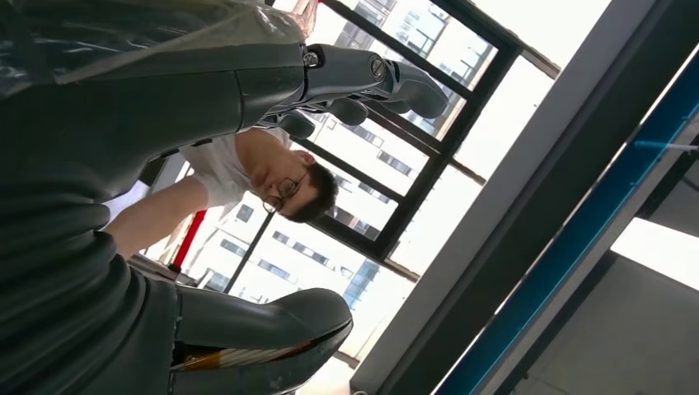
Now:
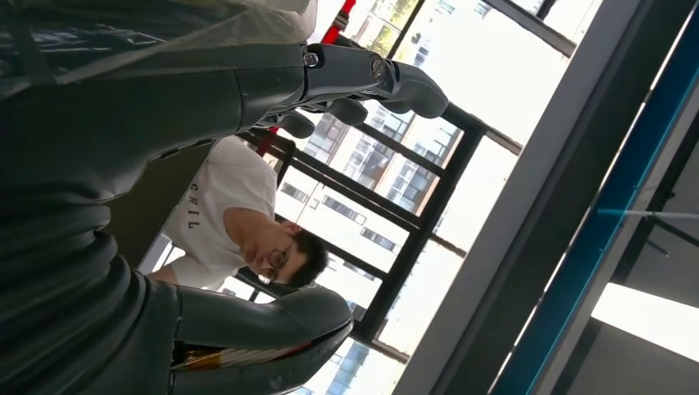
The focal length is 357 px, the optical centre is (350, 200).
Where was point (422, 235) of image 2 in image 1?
[442, 161]
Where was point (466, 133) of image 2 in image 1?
[500, 51]
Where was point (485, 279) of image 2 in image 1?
[501, 208]
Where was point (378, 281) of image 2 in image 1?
[394, 204]
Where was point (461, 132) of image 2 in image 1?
[493, 50]
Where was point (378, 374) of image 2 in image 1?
[387, 290]
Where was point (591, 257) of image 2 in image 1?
[619, 191]
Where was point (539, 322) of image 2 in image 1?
[553, 254]
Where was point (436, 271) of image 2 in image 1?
[451, 198]
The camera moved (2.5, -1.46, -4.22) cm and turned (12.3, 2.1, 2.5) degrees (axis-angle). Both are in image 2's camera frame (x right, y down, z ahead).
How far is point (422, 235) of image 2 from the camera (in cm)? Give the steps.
Same point in image 1: (442, 161)
Lens distortion: small
With the camera's turn undone = (442, 161) rotated by (-12.3, -2.1, -2.5) degrees = (428, 234)
Disparity in x = 428 - 422 = 6 px, too small to triangulate
Depth by eye ≈ 230.3 cm
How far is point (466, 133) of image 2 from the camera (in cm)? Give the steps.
Same point in image 1: (500, 51)
Lens distortion: small
With the camera's turn undone = (500, 51) rotated by (-12.3, -2.1, -2.5) degrees = (471, 131)
Disparity in x = 471 - 466 = 5 px, too small to triangulate
Depth by eye ≈ 234.0 cm
